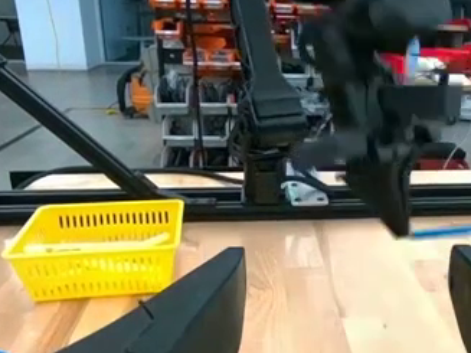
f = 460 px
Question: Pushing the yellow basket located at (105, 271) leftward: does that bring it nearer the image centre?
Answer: no

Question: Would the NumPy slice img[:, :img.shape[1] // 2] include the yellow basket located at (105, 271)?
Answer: yes

